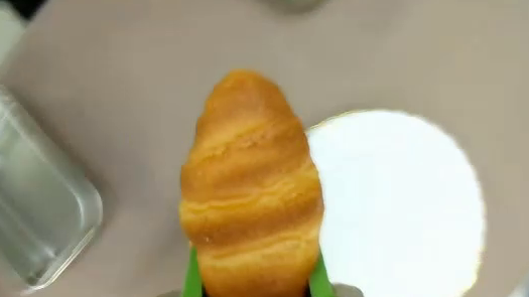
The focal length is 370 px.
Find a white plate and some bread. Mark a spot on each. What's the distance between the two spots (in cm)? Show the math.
White plate: pixel (405, 210), depth ≈ 31.8 cm
Bread: pixel (252, 188), depth ≈ 11.4 cm
Gap in the image plane ≈ 16.3 cm
Depth gap = 31.8 − 11.4 = 20.4 cm
Distance = √(gap in the image plane² + depth gap²) = √(16.3² + 20.4²) = 26.1 cm
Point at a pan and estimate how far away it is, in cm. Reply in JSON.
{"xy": [12, 190], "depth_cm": 34.3}
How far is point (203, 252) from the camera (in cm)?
11.9
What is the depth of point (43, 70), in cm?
33.8
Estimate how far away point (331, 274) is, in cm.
32.3
